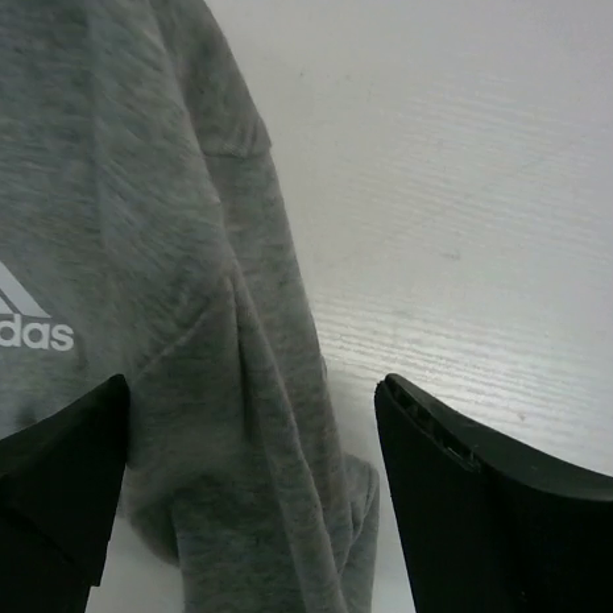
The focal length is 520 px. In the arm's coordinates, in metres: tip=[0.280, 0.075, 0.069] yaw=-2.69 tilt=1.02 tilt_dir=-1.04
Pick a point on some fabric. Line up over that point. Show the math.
Fabric: pixel (58, 219)
Where the gripper would land: (252, 386)
Error right in the image ≈ -0.070 m
Error up in the image ≈ 0.059 m
Image right, in the arm's axes = (cos(yaw), sin(yaw)) = (cos(-2.69), sin(-2.69)) = (-0.900, -0.436)
Image up, in the arm's axes = (-sin(yaw), cos(yaw)) = (0.436, -0.900)
Move = error right × image right + error up × image up = -0.070 × (-0.900, -0.436) + 0.059 × (0.436, -0.900) = (0.089, -0.023) m
Goal = tip + move = (0.280, 0.075) + (0.089, -0.023) = (0.369, 0.052) m
Length of the move = √(0.089² + (-0.023)²) = 0.092 m
Lined up to begin with (within 0.02 m)? 0.092 ≥ 0.02, so no
